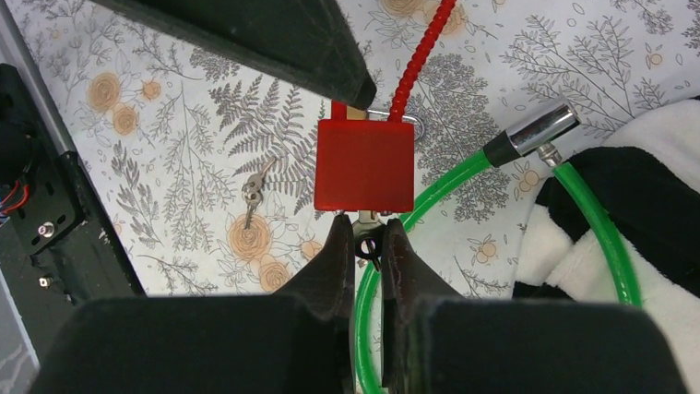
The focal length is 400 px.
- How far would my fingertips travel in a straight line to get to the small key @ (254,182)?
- It measures 21.3 centimeters.
